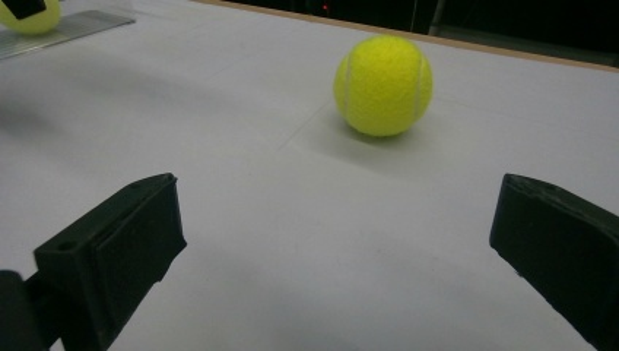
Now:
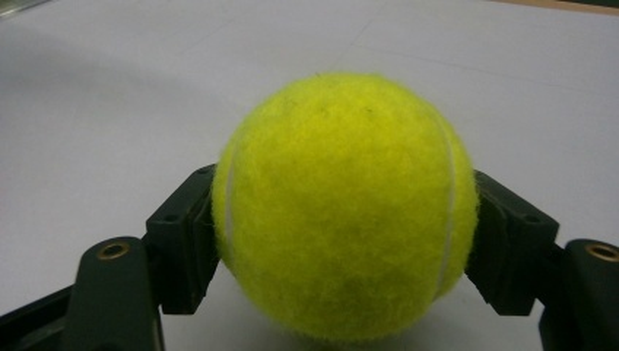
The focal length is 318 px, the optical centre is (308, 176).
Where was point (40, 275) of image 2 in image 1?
hidden
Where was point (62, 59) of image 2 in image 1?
[104, 79]
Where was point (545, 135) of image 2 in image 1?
[510, 155]
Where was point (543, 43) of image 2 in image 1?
[515, 85]
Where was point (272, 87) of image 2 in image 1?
[283, 108]
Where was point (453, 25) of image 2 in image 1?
[439, 67]
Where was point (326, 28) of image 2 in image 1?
[330, 65]
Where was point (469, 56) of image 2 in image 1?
[451, 92]
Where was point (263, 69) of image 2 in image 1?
[275, 94]
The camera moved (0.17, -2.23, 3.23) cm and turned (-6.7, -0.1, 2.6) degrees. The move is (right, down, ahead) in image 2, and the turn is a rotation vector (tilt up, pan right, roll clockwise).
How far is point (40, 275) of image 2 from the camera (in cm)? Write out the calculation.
Same point in image 1: hidden, so can't triangulate
Depth by eye ≈ 12.7 cm
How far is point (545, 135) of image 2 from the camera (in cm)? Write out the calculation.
Same point in image 1: (510, 155)
Lens distortion: small
Without the rotation = (510, 155) rotated by (6.7, 0.1, -2.6) degrees = (512, 108)
Parallax in x = 512 - 545 = -33 px
Pixels from centre = 512 - 308 = 204 px
Depth = (focal length · move right - pixels from centre · move ahead) / parallax = (318 · 0.17 - 204 · 3.23) / (-33) = (54.06 - 658.92) / (-33) = -604.86 / (-33) = 18.3 cm
